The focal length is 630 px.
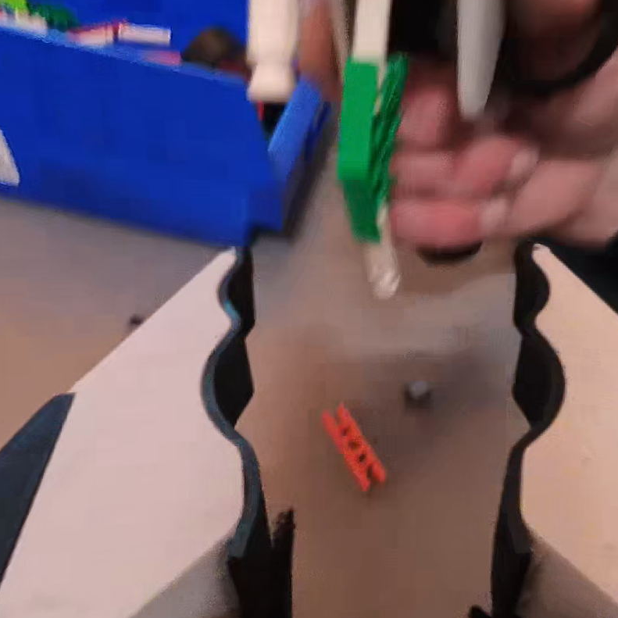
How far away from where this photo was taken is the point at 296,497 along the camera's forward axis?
245 mm

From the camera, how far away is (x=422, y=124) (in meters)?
0.170

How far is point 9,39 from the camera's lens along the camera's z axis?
0.838 ft

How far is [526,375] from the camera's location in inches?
4.02

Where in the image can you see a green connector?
(369, 143)

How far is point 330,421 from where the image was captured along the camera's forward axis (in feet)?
0.859

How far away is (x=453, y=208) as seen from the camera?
7.49 inches
